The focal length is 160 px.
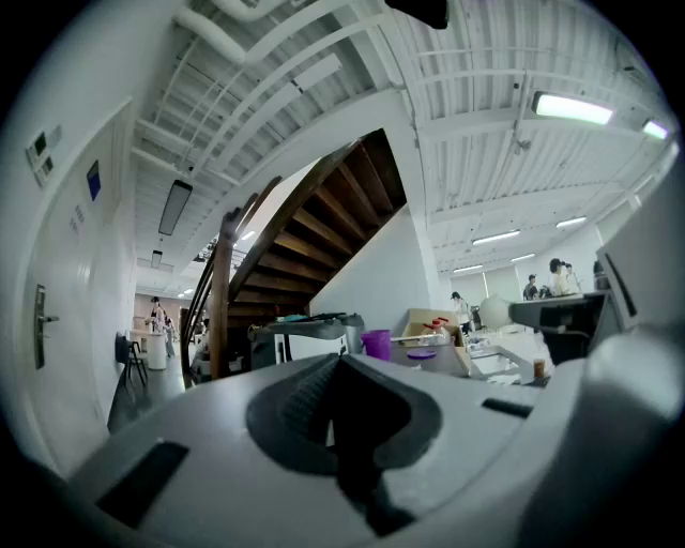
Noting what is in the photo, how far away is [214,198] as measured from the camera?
1606 millimetres

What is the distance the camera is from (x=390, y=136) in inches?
38.61

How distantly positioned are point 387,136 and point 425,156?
426 mm

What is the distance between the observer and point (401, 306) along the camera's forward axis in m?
1.911

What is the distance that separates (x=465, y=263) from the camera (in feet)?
15.138

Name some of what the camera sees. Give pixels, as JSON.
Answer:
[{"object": "small blue sign", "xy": [94, 179]}]

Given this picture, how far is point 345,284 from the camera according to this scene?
89.12 inches

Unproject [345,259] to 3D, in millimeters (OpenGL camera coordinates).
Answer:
(89, 208, -2274)

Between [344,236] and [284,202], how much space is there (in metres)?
0.885

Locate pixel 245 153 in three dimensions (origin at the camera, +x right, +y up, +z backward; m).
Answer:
(-0.869, 1.129, -1.171)

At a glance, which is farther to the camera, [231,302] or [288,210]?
[231,302]

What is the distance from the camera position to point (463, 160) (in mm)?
1338

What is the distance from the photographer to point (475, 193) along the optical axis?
1873 millimetres

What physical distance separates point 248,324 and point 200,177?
74.21 inches

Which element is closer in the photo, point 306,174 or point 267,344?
point 267,344

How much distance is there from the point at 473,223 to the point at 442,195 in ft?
4.767

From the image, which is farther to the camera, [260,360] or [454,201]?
[454,201]

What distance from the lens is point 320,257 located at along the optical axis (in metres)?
1.916
